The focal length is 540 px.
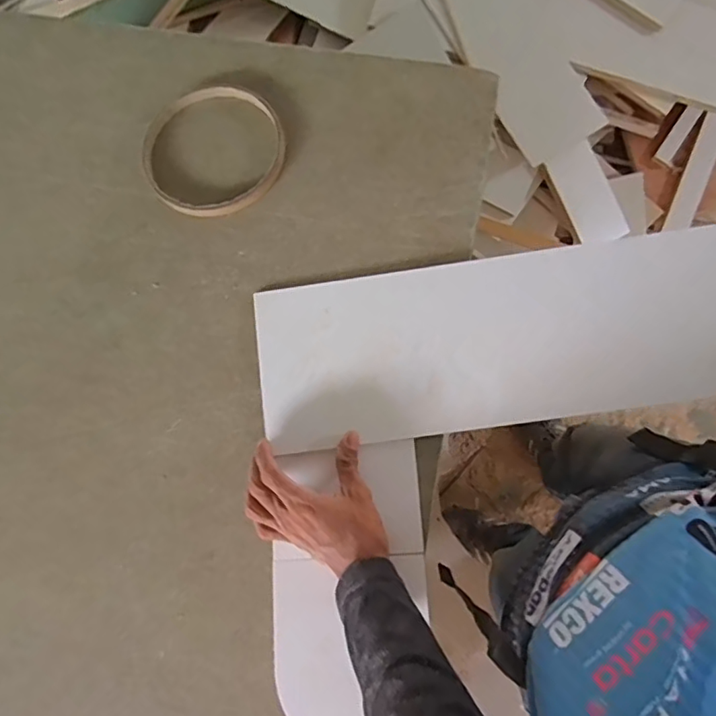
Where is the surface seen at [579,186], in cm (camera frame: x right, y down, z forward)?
(47.8, -37.2, 116.2)

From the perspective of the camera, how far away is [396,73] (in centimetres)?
62.6

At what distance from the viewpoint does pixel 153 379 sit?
0.579m

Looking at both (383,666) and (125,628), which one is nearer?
(383,666)

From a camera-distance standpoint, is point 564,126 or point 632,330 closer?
point 632,330

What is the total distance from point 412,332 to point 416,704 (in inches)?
12.89

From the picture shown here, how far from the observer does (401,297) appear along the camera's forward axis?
0.561 m

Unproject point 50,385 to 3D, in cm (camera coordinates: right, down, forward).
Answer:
(-33.0, 3.0, 57.7)

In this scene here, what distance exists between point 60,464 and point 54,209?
0.293 metres

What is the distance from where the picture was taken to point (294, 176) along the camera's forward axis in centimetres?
61.9

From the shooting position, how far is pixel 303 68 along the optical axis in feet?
2.118

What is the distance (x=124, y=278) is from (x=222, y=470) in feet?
0.790

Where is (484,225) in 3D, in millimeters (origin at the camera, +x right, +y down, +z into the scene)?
(247, -258, 1048)

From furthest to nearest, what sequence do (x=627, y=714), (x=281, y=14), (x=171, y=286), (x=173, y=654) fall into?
1. (x=281, y=14)
2. (x=171, y=286)
3. (x=173, y=654)
4. (x=627, y=714)

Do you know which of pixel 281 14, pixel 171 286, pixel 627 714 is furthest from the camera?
pixel 281 14

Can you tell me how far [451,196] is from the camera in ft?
1.985

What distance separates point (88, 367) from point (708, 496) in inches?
23.09

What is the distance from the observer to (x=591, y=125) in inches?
43.62

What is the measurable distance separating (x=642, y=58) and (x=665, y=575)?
1.193 m

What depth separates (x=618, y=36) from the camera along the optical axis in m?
1.142

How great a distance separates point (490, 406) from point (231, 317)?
0.961ft

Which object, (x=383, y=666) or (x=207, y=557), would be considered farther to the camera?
(x=207, y=557)

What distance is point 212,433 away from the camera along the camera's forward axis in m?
0.567
